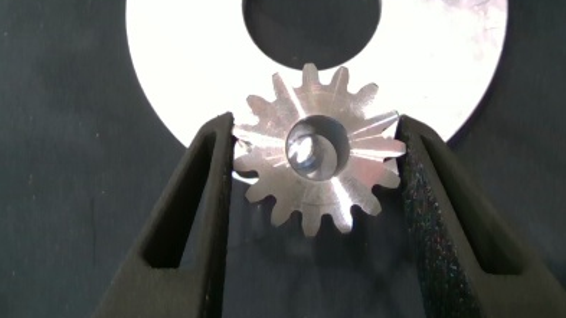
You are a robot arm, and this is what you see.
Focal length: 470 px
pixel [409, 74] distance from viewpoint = 16 centimeters
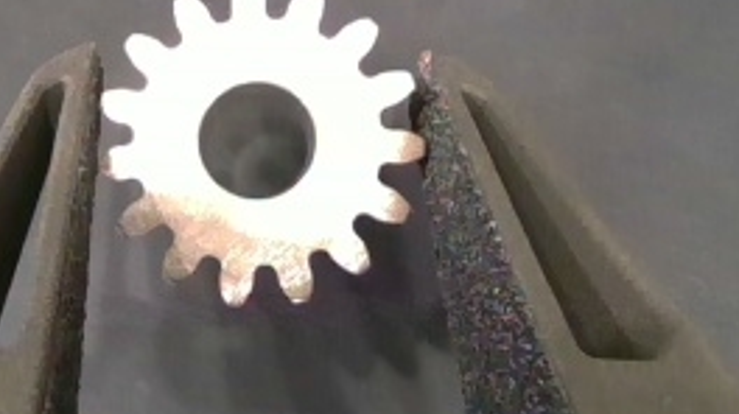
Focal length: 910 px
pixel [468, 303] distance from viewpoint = 10 centimeters
